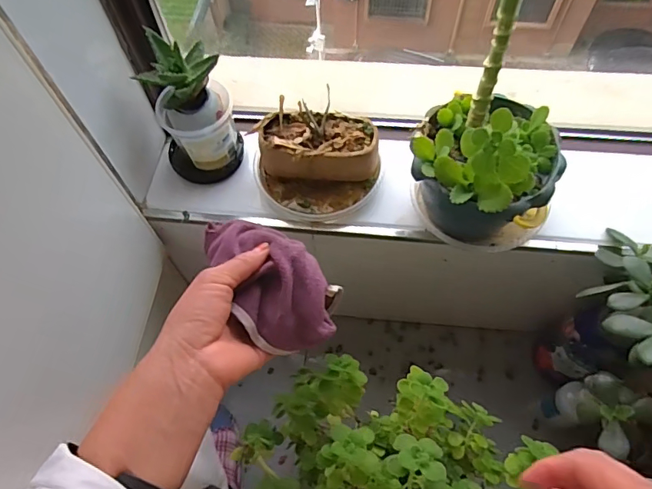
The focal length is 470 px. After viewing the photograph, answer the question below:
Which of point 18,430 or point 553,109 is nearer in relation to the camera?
point 18,430

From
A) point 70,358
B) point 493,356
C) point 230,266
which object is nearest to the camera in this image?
point 230,266

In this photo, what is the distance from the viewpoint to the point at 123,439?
0.285m

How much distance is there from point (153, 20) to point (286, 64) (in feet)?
0.844

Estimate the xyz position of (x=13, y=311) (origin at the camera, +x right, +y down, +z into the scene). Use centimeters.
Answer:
(-27.5, 5.9, 41.8)

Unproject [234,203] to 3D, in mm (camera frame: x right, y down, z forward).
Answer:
(-119, -54, 619)

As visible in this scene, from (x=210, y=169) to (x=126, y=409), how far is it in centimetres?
37.5

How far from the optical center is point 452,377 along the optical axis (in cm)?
77.5

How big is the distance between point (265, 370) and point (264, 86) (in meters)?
0.462

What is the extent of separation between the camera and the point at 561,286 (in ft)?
2.481

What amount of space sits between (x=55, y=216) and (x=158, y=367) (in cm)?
22.0

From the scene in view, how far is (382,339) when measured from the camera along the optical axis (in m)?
0.816

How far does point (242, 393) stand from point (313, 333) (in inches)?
18.09

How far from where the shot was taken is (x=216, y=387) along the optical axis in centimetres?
31.8

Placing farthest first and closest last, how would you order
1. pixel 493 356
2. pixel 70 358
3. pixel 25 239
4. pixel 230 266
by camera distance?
1. pixel 493 356
2. pixel 70 358
3. pixel 25 239
4. pixel 230 266

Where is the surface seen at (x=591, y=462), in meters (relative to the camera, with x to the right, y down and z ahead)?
(0.155, 0.127, 0.277)

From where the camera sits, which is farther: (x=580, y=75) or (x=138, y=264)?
(x=580, y=75)

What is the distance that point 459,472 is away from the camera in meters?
0.487

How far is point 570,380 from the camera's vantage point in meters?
0.677

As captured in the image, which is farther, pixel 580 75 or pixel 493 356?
pixel 493 356

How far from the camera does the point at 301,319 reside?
0.369 metres

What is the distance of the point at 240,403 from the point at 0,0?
2.025 feet

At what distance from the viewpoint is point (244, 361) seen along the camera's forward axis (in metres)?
0.344
